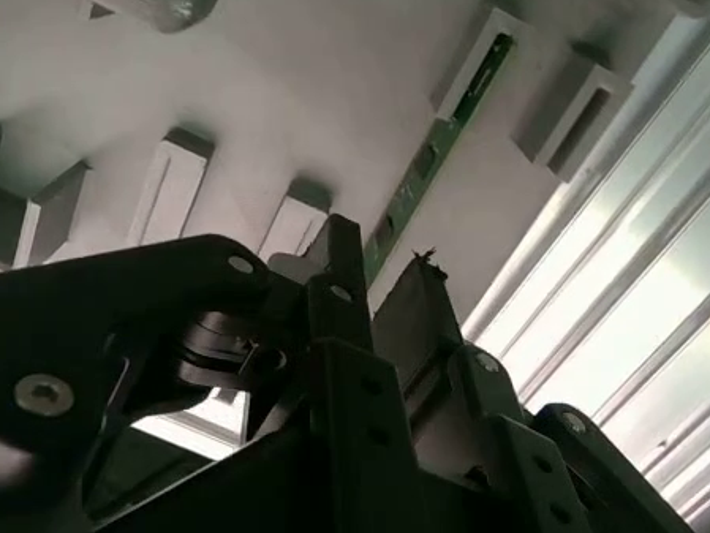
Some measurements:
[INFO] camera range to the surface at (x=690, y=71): 22.6 centimetres.
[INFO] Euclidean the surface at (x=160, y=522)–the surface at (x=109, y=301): 3.5 centimetres.
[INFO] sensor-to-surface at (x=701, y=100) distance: 23.1 centimetres.
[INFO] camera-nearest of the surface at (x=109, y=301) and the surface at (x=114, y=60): The surface at (x=109, y=301).
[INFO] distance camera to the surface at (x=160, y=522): 6.3 centimetres.
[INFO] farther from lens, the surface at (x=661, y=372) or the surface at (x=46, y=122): The surface at (x=661, y=372).
